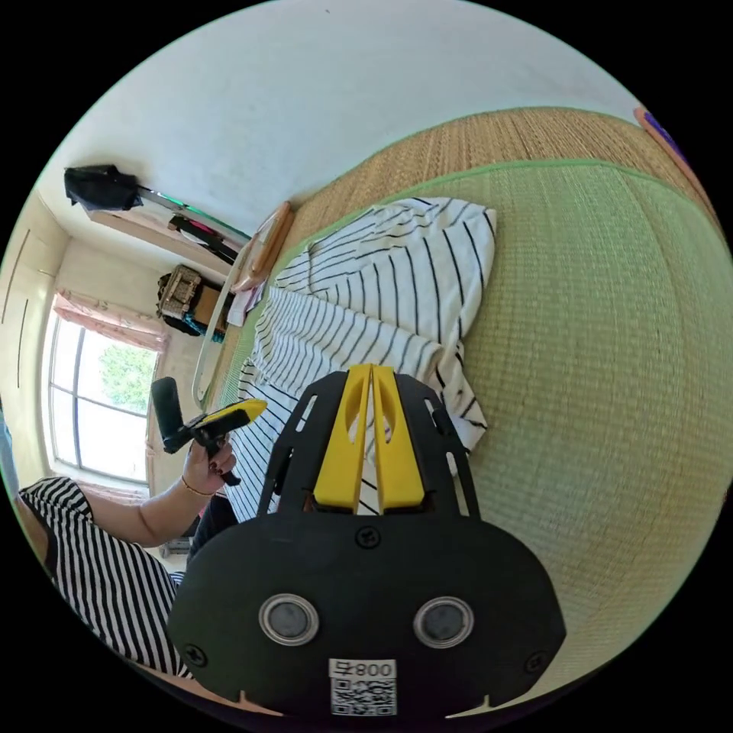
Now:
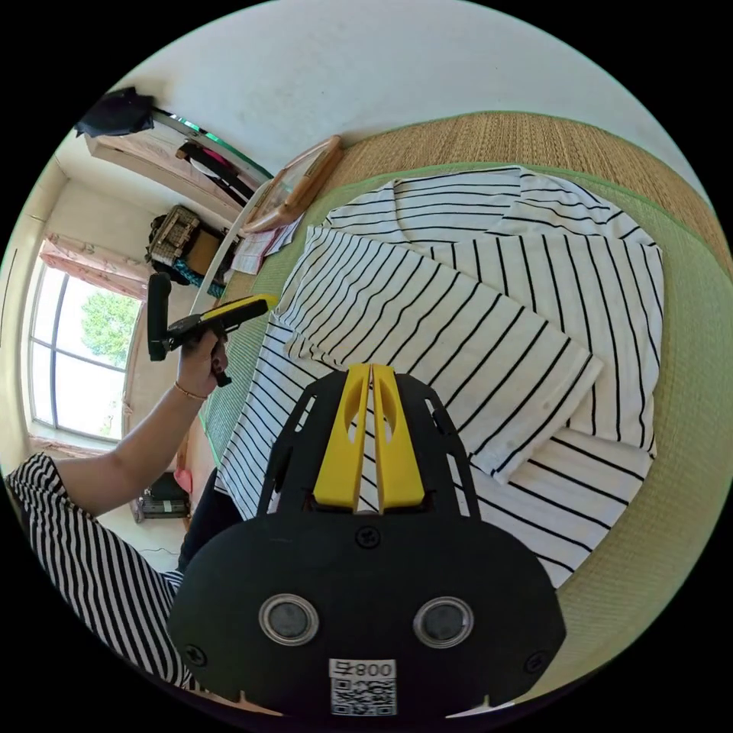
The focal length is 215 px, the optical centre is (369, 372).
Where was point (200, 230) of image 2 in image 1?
[203, 285]
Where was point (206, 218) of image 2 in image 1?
[207, 275]
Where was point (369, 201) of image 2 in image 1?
[297, 263]
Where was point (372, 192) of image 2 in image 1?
[299, 256]
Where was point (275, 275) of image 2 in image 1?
[252, 329]
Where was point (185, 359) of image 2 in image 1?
moved
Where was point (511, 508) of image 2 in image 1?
hidden
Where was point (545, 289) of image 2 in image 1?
[372, 304]
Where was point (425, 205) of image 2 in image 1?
[323, 262]
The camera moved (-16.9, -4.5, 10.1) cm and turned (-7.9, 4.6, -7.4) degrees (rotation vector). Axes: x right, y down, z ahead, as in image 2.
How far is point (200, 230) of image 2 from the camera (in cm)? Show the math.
In image 1: (203, 285)
Lens distortion: too large to triangulate
Estimated depth ≈ 135.1 cm
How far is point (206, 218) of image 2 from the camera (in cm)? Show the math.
In image 1: (207, 275)
Lens distortion: too large to triangulate
Estimated depth ≈ 128.4 cm
